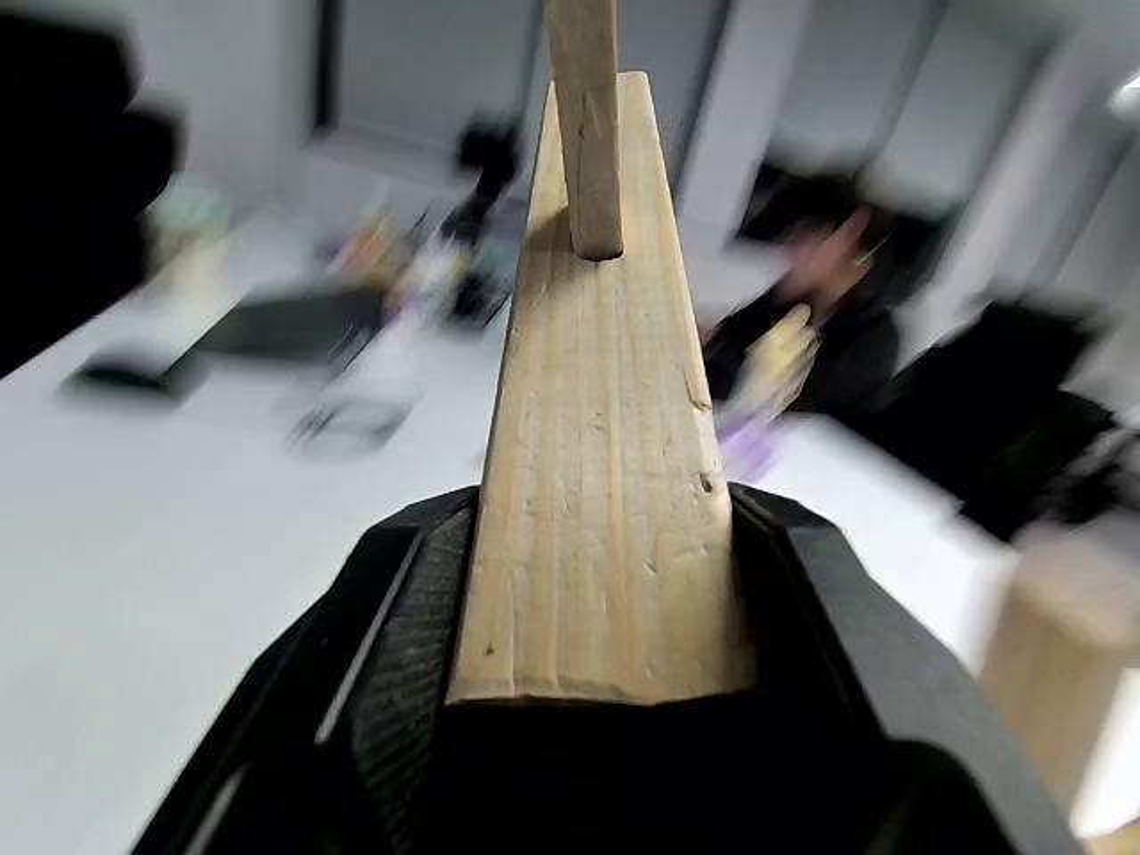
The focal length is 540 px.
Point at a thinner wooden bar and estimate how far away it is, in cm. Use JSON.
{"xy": [585, 125], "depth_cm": 10.4}
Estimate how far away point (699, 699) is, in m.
0.067
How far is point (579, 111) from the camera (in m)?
0.102
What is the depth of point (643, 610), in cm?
7.3
